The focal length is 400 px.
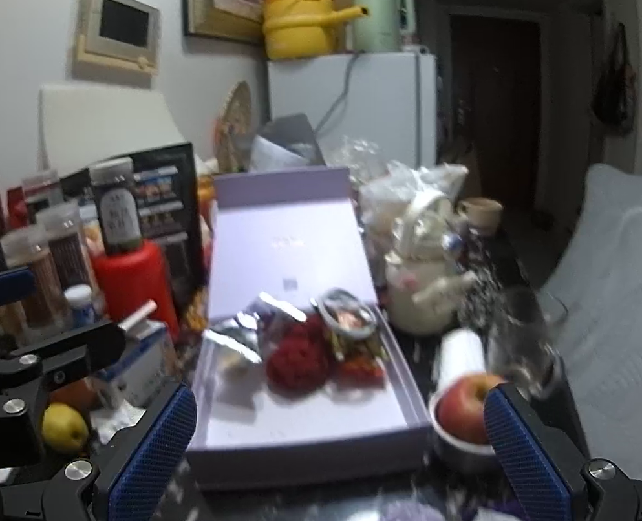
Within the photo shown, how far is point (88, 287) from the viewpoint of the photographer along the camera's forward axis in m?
0.404

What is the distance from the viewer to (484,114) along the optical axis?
3443mm

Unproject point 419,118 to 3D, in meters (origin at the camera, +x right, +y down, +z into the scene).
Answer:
(0.282, -0.416, 1.086)

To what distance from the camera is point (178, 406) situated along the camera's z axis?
0.101 meters

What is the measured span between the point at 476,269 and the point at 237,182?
0.472 m

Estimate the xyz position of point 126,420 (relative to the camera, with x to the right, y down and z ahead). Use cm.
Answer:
(-21.4, 17.2, 37.2)

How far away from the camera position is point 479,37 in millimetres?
3162

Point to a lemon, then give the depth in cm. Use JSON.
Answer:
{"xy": [64, 427], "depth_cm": 33.1}

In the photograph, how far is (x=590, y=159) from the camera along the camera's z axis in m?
2.476

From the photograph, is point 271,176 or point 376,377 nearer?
point 376,377

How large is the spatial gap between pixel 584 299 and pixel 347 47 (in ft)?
3.454

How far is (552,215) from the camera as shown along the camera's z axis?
3.265 metres

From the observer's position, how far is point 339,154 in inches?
35.38

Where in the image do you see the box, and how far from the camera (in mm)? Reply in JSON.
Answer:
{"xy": [310, 440], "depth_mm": 308}

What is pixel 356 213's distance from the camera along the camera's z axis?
2.119 ft

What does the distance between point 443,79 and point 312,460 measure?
3.847 metres

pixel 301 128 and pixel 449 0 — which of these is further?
pixel 449 0

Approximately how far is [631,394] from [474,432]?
0.935 feet

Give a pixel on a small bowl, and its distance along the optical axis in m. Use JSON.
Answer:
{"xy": [460, 454], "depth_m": 0.299}
